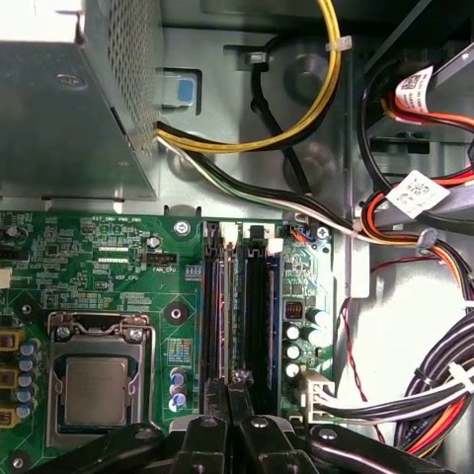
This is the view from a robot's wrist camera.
the green motherboard at (124, 267) camera distance:
19.9 centimeters
breadth of the processor socket:
3.1 centimeters
